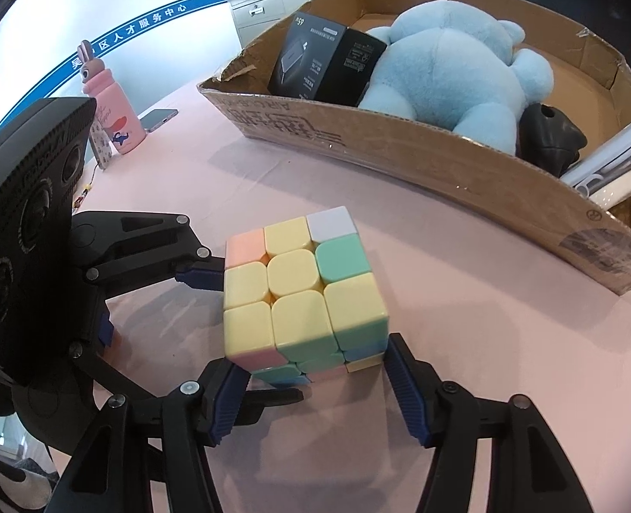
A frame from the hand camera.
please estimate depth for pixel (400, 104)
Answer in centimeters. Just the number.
14.1
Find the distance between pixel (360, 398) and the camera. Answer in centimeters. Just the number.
10.8
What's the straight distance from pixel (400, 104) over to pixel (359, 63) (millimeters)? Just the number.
48
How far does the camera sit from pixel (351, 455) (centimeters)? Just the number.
9.3
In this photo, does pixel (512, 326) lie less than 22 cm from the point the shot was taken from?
Yes
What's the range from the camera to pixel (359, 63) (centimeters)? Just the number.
15.1
